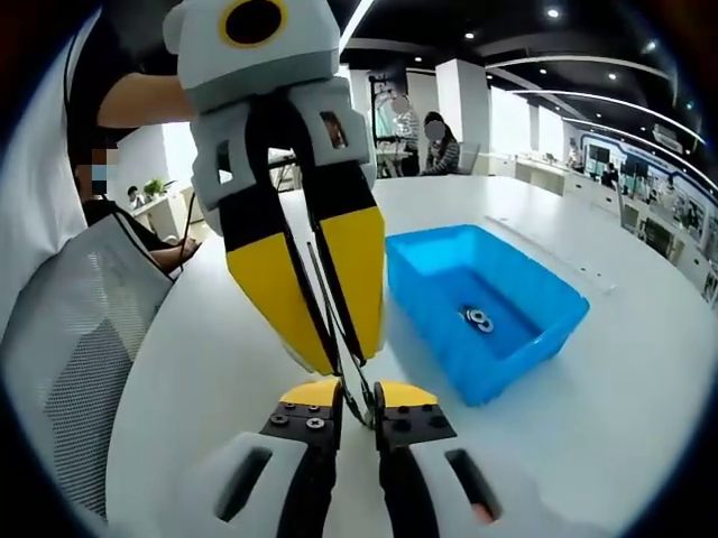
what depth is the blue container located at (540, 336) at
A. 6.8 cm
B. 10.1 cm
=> B
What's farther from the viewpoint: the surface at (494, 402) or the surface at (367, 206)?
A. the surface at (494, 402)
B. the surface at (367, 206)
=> A
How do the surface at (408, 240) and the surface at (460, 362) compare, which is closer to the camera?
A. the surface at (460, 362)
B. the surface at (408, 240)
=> A
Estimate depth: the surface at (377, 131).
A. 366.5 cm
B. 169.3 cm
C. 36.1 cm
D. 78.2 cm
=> B
